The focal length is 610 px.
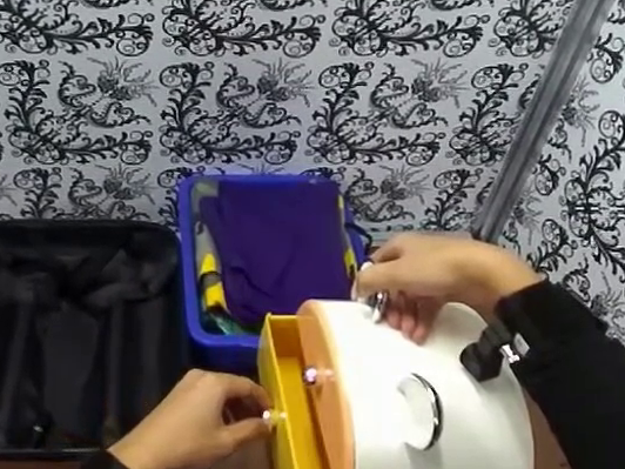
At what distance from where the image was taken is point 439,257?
1.996ft

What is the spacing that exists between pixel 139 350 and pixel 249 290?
17.5 cm

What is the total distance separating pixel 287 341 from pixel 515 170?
582 mm

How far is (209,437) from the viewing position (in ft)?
1.906

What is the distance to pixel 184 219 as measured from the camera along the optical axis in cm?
91.5

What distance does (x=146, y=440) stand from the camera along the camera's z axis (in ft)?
1.810

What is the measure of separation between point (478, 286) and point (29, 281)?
615 mm

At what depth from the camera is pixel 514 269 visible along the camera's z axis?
1.917ft

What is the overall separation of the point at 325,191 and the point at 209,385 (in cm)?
50.7

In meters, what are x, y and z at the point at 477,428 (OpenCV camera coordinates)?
(0.139, 0.168, 0.599)

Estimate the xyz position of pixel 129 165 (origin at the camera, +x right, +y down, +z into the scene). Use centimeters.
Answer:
(-29.8, -11.2, 96.6)

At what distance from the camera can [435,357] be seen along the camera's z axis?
2.061ft

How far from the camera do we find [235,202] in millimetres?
944

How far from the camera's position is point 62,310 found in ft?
2.836

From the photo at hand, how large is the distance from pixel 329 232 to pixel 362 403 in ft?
1.363

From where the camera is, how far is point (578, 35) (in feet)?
3.123

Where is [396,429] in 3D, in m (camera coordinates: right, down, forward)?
(0.068, 0.169, 0.581)
